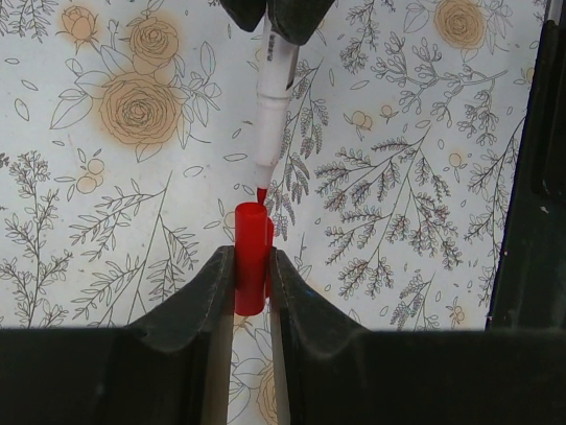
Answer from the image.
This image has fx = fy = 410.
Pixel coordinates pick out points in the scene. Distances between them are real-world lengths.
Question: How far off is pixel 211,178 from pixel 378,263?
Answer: 10.8 cm.

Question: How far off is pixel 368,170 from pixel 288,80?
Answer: 14.7 cm.

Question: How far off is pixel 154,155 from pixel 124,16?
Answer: 8.0 cm.

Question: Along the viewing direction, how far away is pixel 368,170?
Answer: 24.7 cm.

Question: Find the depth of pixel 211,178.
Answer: 22.0 cm.

